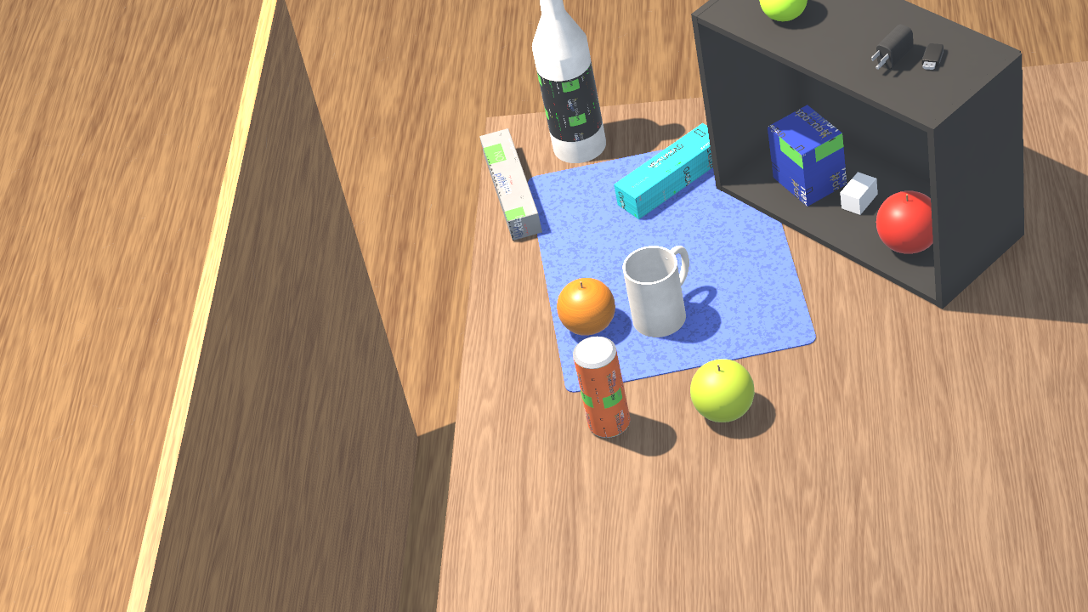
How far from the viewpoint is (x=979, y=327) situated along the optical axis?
276.8cm

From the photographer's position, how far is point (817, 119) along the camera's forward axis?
2.935 metres

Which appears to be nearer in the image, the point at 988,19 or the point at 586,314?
the point at 586,314

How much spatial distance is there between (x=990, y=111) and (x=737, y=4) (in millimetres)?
361

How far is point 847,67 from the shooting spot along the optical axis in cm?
269.2

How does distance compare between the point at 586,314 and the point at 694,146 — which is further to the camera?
the point at 694,146

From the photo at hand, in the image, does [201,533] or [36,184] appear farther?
[36,184]

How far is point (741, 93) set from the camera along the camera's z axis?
9.686 feet

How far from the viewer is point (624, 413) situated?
2.720 metres

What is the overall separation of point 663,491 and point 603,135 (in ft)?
2.126

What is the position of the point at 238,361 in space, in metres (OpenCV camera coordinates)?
(-0.377, 0.069, 2.729)

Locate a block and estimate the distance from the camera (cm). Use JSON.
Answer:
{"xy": [858, 193], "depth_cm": 291.3}

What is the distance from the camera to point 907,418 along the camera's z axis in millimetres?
2681

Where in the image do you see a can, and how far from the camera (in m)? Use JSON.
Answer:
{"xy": [602, 386], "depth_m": 2.667}

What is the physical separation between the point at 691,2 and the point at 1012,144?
5.920 feet

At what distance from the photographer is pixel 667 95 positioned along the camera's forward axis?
4280mm

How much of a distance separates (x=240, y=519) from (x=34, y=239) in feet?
5.770

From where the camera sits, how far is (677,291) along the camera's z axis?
280.8 centimetres

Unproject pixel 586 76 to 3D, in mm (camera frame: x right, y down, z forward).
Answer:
(57, -314, 3019)
